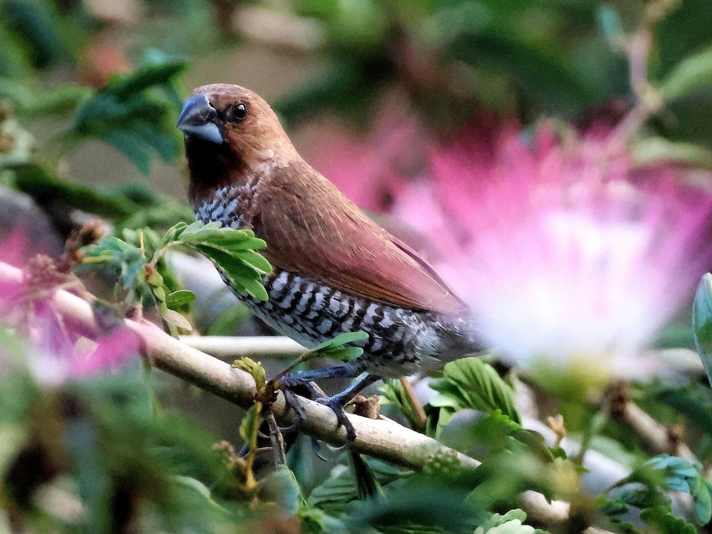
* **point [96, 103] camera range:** 40.4 cm
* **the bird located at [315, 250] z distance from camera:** 35.0 cm
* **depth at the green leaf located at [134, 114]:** 40.9 cm
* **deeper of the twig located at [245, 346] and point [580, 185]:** point [580, 185]
